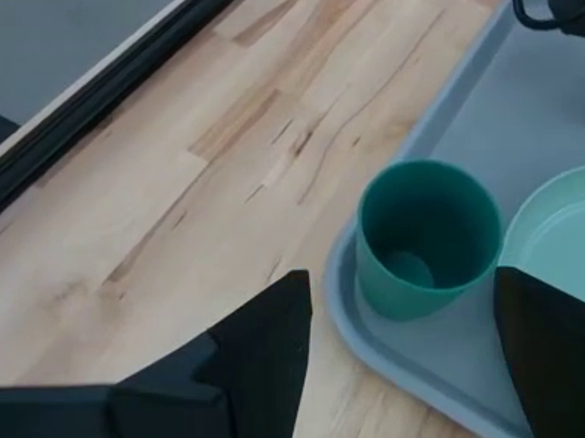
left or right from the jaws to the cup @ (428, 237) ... Right.
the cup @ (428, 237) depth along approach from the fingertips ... 20.9 cm.
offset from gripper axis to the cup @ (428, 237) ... Right by 3.8 cm; down by 7.9 cm.
